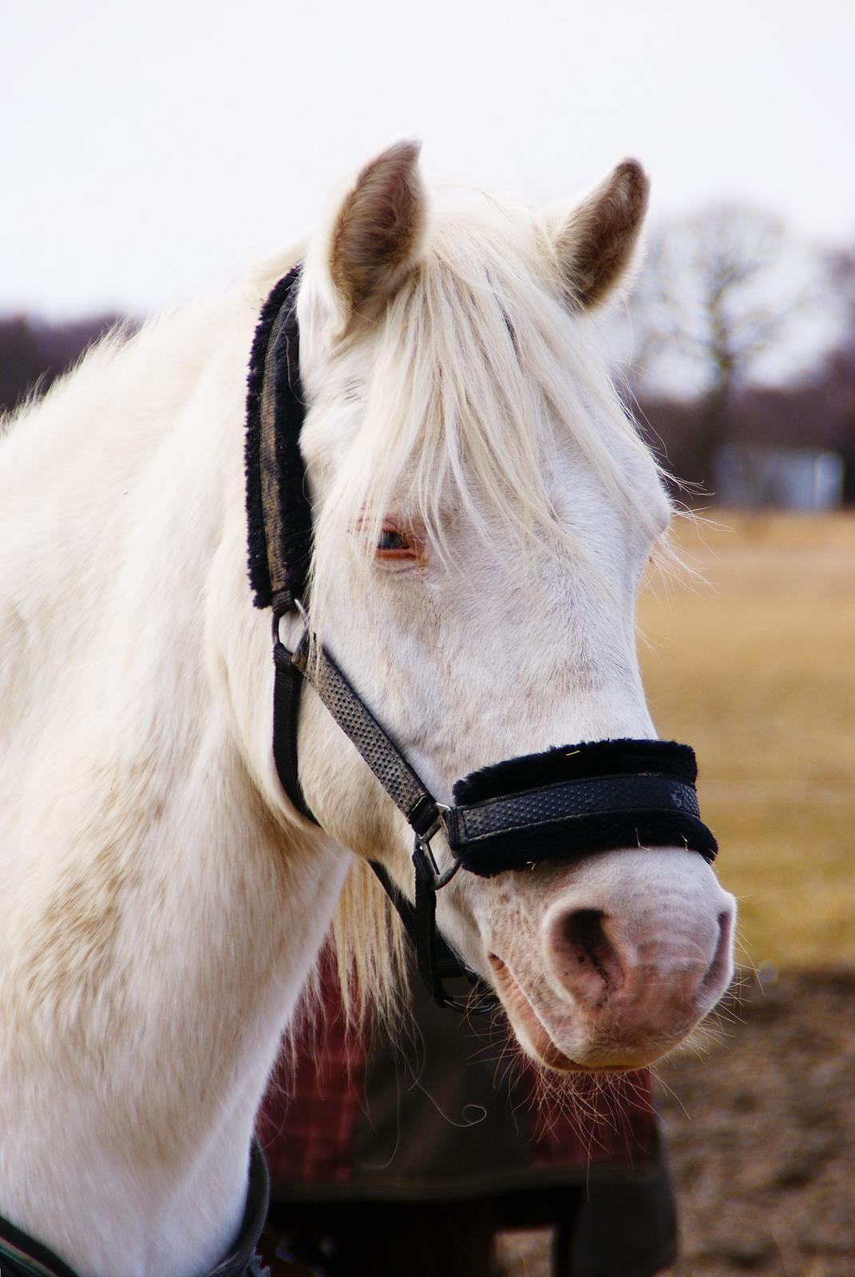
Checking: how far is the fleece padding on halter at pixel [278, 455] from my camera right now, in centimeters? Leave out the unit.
103.4

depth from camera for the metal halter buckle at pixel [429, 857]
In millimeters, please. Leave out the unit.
983

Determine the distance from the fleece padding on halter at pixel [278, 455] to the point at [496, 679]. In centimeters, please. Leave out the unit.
21.6

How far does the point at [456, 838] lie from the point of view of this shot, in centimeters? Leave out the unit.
95.8

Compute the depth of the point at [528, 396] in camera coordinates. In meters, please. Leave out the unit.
1.014

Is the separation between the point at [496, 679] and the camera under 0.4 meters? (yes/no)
no

